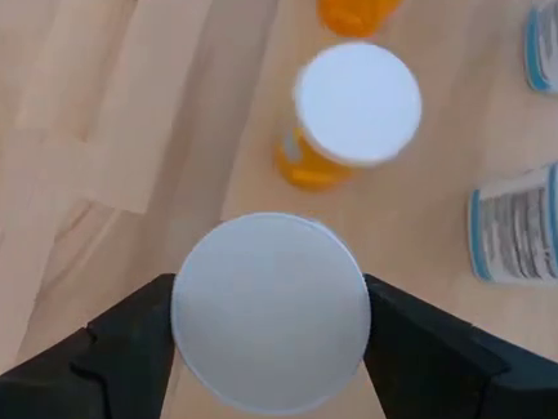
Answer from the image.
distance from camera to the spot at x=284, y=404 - 3.7 inches
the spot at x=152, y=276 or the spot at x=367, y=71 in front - The spot at x=367, y=71
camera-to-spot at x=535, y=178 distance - 7.4 inches
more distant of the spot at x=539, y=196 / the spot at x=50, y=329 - The spot at x=50, y=329
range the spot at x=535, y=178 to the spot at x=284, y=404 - 6.0 inches
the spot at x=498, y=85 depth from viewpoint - 9.7 inches
